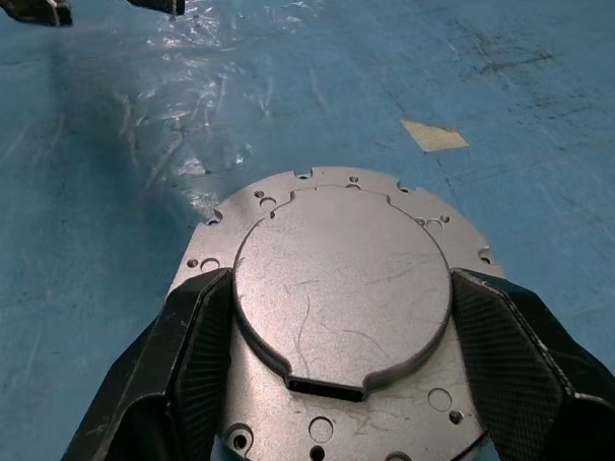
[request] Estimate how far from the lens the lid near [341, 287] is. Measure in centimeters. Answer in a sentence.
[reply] Measured from the camera, the lid near [341, 287] is 9.2cm away.
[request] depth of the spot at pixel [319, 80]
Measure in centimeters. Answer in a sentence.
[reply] The spot at pixel [319, 80] sits 23.6cm from the camera.
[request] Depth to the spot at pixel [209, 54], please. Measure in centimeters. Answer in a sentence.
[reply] Relative to the camera, the spot at pixel [209, 54] sits at a depth of 25.4cm.
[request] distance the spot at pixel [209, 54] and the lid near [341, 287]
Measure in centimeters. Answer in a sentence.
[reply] Going straight from the spot at pixel [209, 54] to the lid near [341, 287] covers 21.7cm.
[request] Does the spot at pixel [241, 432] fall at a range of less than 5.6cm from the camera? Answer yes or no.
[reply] no
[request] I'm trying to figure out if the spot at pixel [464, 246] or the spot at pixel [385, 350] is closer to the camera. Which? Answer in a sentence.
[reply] Between the spot at pixel [464, 246] and the spot at pixel [385, 350], the one that comes first in depth is the spot at pixel [385, 350].
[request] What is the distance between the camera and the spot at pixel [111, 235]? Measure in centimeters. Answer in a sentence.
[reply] The depth of the spot at pixel [111, 235] is 16.9cm.
